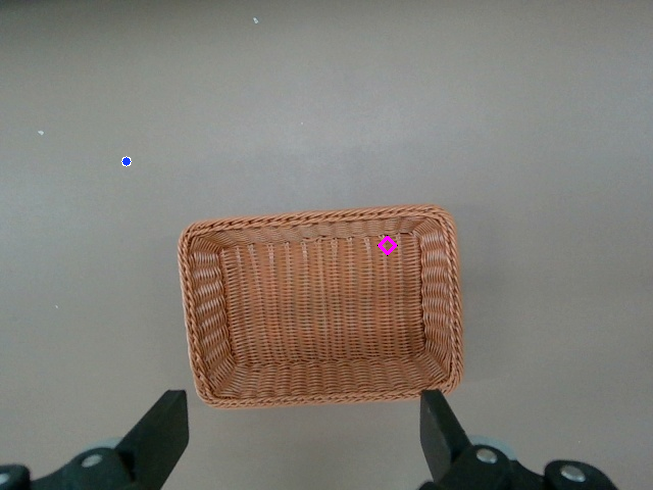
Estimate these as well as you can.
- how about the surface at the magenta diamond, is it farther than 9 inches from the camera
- Yes.
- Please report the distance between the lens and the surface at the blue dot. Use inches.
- Relative to the camera, the surface at the blue dot sits at a depth of 21 inches.
